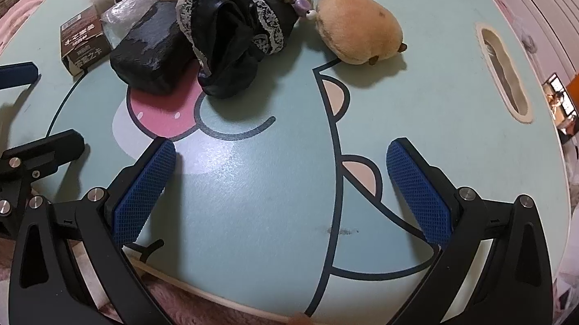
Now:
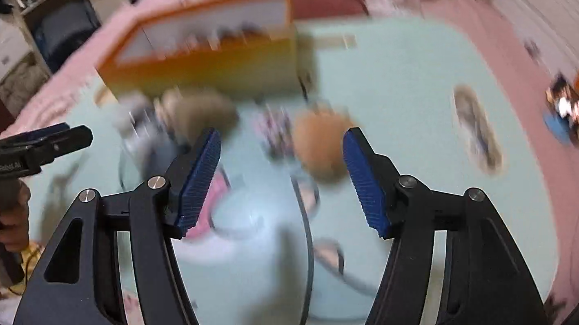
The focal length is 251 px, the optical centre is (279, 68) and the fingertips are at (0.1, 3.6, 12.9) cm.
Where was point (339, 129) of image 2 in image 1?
[381, 10]
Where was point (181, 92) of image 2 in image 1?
out of view
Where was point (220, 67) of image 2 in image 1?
out of view
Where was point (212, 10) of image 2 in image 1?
out of view
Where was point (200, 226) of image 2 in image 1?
[183, 119]
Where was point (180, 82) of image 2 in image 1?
out of view
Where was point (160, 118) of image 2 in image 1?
out of view
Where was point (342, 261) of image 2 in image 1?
[380, 184]
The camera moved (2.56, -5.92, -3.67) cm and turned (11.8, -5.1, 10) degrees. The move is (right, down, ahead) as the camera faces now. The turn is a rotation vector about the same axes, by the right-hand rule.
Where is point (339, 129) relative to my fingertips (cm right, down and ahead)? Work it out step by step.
In image 1: (381, 10)
Lens distortion: too large to triangulate
Depth by eye ≈ 17.2 cm
Right of the camera ≈ 4.3 cm
Down from the camera ≈ 4.3 cm
From the fingertips = (right, down, depth) - fingertips = (4.3, 4.3, 17.2) - (0.1, 3.6, 12.9) = (4.2, 0.7, 4.3) cm
If I closed now, would that point be between the fingertips? no
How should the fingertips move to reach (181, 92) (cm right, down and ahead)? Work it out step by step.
In image 1: out of view, so can't triangulate
Depth by eye ≈ 25.2 cm
Right of the camera ≈ -10.4 cm
Down from the camera ≈ 2.5 cm
From the fingertips = (right, down, depth) - fingertips = (-10.4, 2.5, 25.2) - (0.1, 3.6, 12.9) = (-10.5, -1.1, 12.3) cm
If I closed now, would that point be between the fingertips? no
